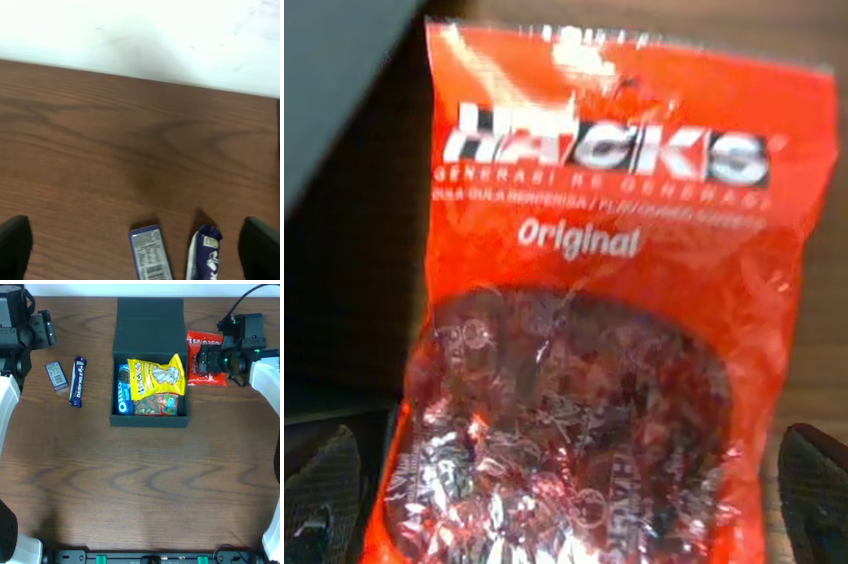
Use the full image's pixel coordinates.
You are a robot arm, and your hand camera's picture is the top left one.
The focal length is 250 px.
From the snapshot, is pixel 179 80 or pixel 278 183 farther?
pixel 179 80

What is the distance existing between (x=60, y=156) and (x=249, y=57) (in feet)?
1.08

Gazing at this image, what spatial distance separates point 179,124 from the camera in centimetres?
39.6

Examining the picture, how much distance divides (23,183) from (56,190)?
0.05 metres

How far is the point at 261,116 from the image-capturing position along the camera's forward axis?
15.85 inches

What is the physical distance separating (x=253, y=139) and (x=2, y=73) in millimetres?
436

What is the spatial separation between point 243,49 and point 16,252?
40.6 cm

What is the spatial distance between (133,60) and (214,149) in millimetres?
210

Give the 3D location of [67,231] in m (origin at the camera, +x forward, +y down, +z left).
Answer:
(0.325, 0.119, 0.095)

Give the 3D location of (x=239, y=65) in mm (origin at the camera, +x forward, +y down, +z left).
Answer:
(416, -122, -163)

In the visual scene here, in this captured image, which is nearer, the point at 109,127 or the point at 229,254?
the point at 229,254

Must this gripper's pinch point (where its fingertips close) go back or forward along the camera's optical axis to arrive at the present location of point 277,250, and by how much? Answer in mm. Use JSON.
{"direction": "back", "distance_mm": 24}

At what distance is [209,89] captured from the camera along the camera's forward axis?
0.43 m

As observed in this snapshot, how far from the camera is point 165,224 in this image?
1.080 ft

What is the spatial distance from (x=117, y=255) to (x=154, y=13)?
0.33m

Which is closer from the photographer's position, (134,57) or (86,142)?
(86,142)

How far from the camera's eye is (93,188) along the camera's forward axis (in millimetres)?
350

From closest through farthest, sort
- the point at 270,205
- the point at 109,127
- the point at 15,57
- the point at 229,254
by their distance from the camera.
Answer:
the point at 229,254 → the point at 270,205 → the point at 109,127 → the point at 15,57

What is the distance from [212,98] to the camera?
41.8 centimetres

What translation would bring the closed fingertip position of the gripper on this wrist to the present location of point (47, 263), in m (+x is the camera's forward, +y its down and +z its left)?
(0.213, 0.119, 0.111)

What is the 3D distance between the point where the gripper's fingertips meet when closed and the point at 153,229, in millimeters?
223

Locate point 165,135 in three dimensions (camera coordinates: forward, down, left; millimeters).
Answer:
(387, -7, -39)

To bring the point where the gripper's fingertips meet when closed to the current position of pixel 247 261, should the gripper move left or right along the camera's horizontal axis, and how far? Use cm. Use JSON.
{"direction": "right", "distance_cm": 4.1}

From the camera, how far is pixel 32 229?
0.33 meters

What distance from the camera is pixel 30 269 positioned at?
0.30m

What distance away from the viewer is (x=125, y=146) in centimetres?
37.9

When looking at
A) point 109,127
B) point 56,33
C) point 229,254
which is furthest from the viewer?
point 56,33
